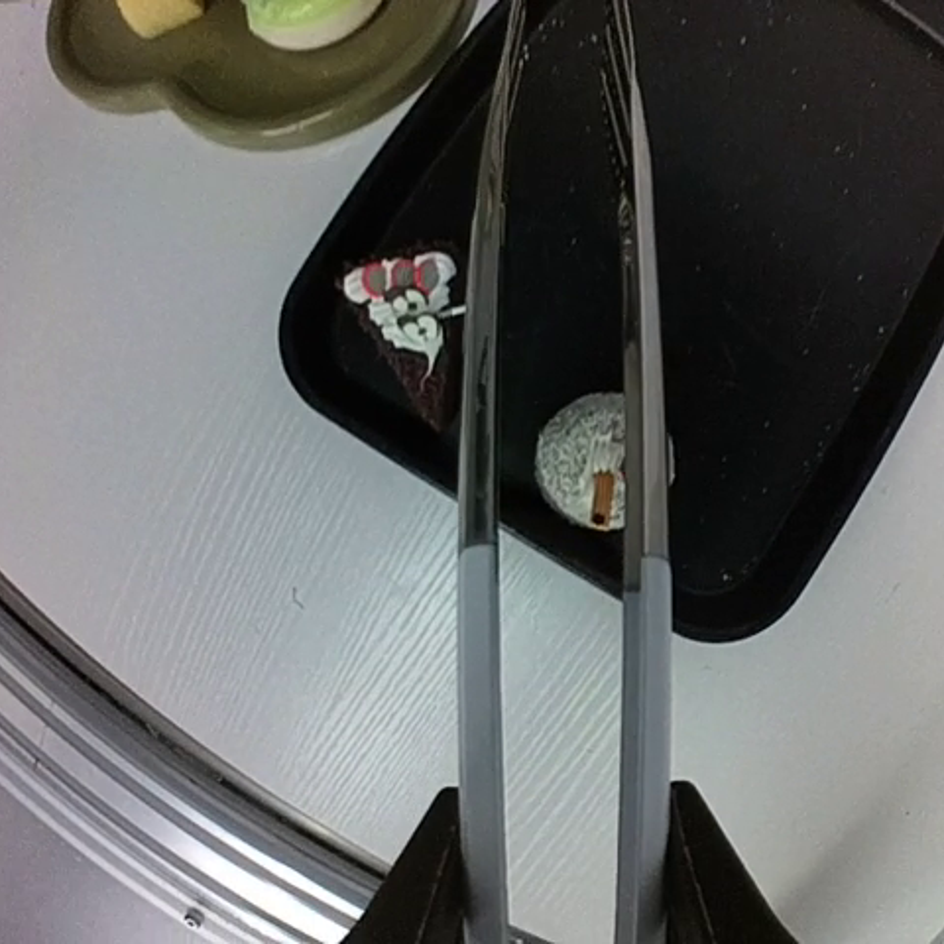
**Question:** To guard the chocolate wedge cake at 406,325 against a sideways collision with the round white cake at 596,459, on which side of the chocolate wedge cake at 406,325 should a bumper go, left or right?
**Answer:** right

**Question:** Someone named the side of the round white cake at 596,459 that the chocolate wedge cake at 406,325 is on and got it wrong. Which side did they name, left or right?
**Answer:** right

